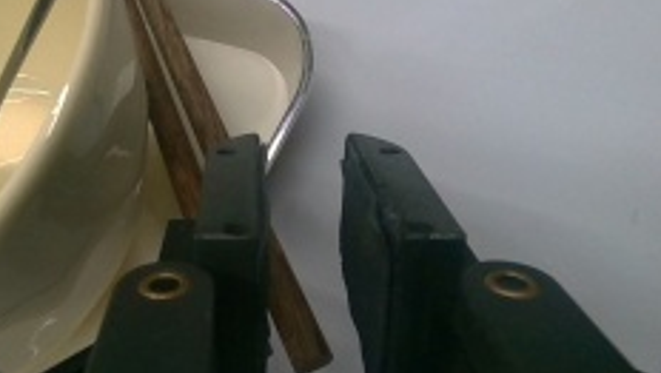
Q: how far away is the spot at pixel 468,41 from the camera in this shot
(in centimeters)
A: about 16.3 cm
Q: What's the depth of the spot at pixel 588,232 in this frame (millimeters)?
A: about 136 mm
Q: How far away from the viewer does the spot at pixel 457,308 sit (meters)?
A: about 0.073 m
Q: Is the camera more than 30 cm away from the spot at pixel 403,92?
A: nope
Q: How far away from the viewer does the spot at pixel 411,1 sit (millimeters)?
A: about 172 mm
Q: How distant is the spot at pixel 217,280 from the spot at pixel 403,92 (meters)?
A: about 0.097 m
